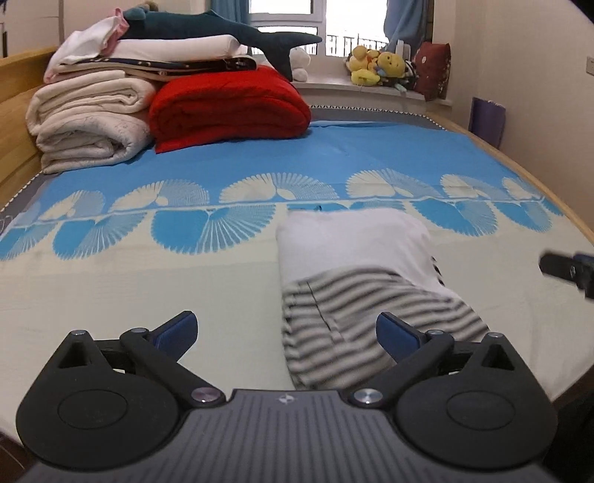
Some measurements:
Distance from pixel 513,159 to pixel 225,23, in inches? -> 61.7
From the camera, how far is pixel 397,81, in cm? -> 131.7
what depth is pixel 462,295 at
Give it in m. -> 0.392
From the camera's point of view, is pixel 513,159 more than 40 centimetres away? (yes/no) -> Yes
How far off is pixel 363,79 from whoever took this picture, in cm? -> 124.8
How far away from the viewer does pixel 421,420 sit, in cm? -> 4.7
